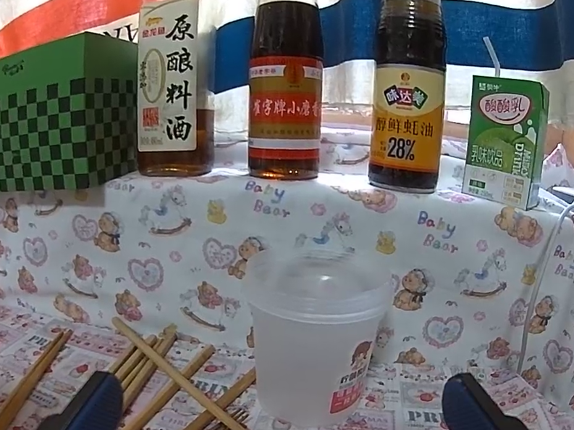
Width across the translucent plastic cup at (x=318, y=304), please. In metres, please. 0.074 metres
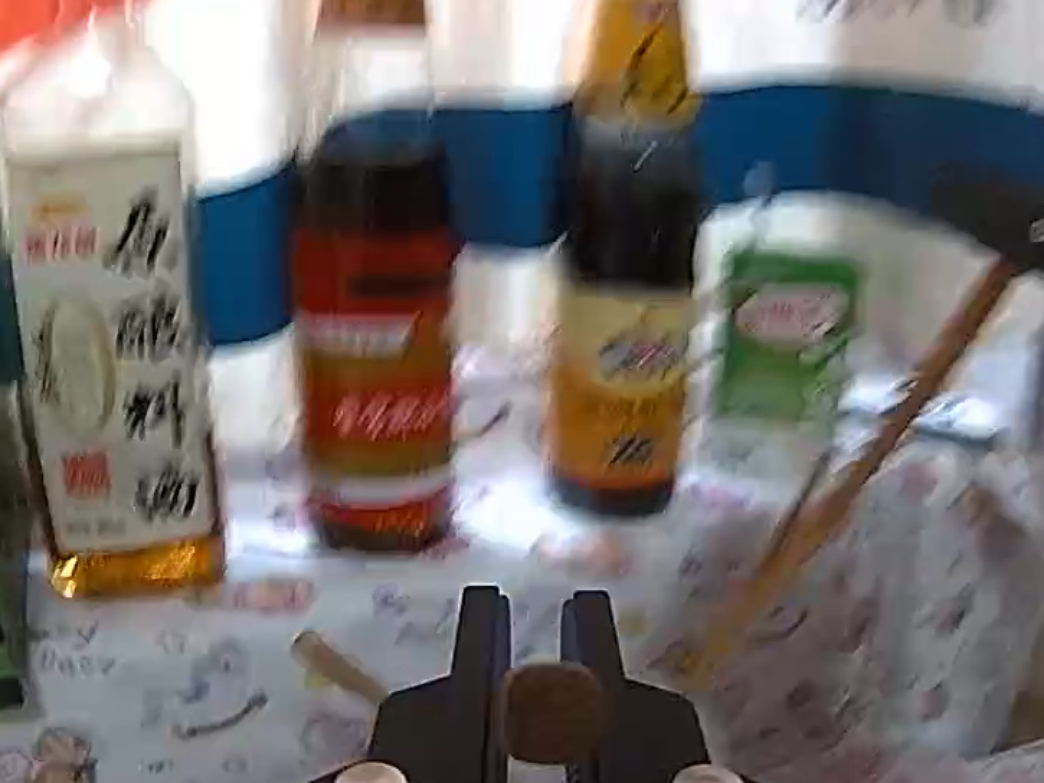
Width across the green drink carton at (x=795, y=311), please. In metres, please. 0.059 metres
